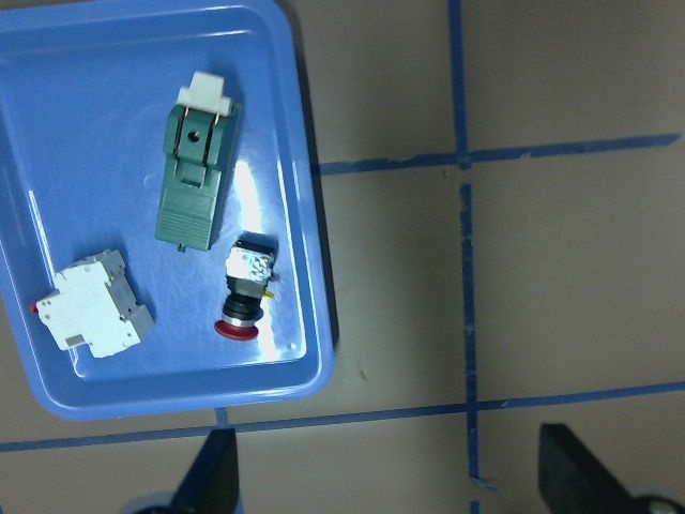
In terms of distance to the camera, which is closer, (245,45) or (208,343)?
(245,45)

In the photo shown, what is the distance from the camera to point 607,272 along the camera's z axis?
449mm

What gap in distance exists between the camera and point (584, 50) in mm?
395

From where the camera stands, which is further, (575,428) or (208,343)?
(575,428)

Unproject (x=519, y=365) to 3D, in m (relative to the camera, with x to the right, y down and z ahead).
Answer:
(0.165, 0.105, 0.472)

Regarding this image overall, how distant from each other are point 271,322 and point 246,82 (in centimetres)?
20.6

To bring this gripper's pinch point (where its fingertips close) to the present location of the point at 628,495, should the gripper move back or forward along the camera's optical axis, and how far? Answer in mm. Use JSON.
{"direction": "back", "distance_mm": 47}

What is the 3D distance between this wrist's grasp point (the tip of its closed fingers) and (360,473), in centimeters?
37.7

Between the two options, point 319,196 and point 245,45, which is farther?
point 319,196

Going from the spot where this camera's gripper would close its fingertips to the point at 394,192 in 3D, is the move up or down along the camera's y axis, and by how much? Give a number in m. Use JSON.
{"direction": "up", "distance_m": 0.113}

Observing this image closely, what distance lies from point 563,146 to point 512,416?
0.261 metres

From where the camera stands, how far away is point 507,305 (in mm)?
454

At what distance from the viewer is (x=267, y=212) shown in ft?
1.379

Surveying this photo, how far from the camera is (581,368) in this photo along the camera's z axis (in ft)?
1.560

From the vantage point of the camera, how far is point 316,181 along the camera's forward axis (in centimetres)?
41.6

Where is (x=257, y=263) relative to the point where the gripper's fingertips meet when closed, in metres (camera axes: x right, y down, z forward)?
(-0.085, -0.052, 0.245)

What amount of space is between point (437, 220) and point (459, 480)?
0.901 ft

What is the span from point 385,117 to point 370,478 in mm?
353

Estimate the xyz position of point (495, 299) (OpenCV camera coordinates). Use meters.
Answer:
(0.135, 0.039, 0.452)

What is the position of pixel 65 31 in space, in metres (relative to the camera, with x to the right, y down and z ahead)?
(-0.208, -0.166, 0.365)

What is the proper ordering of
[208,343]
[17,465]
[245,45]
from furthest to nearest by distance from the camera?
1. [17,465]
2. [208,343]
3. [245,45]

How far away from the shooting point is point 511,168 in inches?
16.51

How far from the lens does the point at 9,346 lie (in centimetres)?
44.9

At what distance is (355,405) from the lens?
0.478 metres

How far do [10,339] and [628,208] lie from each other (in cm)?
56.5

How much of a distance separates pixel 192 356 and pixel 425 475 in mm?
263

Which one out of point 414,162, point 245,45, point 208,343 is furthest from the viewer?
point 208,343
